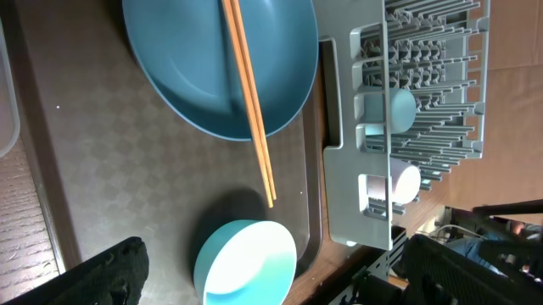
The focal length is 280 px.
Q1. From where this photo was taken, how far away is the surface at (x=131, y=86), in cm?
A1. 23.2 centimeters

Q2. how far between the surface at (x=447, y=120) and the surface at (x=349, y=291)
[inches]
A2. 16.8 inches

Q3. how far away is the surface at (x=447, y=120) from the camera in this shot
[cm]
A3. 60.8 centimeters

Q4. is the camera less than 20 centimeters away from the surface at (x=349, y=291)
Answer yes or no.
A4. no

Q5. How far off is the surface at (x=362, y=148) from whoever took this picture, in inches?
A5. 14.7 inches

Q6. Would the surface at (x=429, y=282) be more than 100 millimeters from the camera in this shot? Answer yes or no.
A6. no

